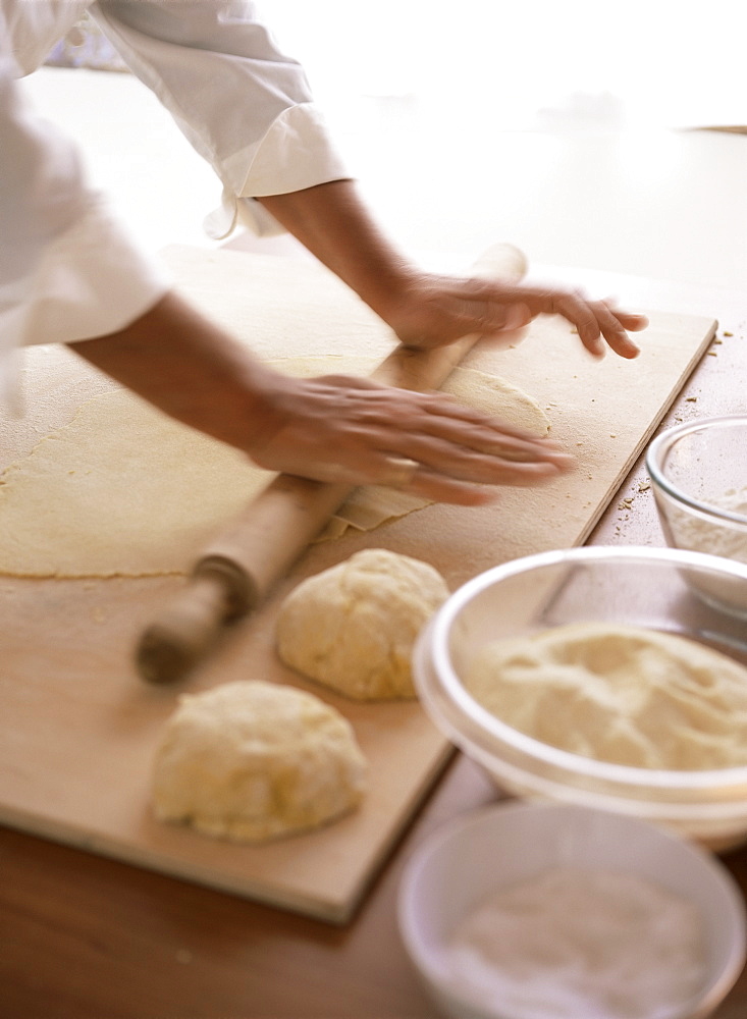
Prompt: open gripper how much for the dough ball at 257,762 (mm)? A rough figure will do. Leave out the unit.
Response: 102

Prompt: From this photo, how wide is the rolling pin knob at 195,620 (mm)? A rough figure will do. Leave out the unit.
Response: 32

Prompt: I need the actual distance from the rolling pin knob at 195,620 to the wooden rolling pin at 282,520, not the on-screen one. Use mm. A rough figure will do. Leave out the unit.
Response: 112

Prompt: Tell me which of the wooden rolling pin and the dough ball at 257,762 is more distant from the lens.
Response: wooden rolling pin

